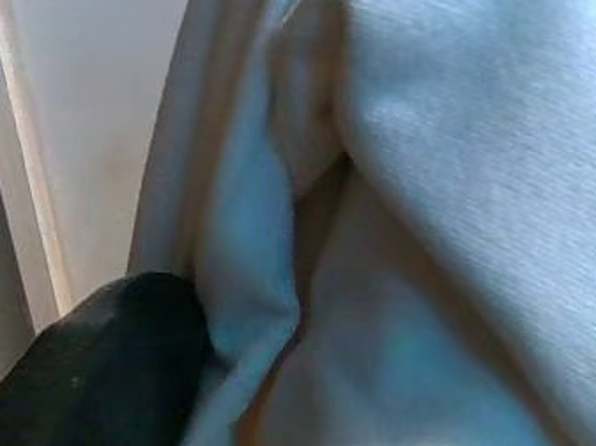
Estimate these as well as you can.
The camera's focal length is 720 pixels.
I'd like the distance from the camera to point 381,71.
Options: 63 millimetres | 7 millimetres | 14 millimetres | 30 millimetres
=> 63 millimetres
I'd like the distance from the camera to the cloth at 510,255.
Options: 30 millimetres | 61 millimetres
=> 61 millimetres
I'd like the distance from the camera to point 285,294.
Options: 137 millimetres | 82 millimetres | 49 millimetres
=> 82 millimetres
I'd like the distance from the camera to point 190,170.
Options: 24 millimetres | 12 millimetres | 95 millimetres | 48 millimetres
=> 95 millimetres
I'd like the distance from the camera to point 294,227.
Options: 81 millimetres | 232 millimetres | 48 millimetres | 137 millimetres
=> 81 millimetres
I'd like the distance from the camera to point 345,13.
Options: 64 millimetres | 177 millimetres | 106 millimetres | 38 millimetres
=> 64 millimetres
